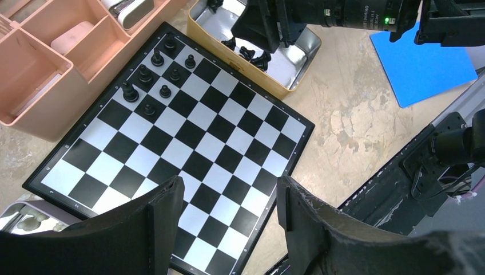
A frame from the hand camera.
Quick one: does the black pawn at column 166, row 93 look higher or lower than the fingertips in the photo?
Higher.

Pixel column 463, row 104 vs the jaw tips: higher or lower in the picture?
Higher.

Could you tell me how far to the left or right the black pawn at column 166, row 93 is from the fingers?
Left by 10.1 cm.

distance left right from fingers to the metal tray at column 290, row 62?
Right by 8.4 cm.

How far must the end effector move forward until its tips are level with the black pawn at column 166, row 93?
19.0 cm.

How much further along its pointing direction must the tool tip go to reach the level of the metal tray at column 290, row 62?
30.2 cm.

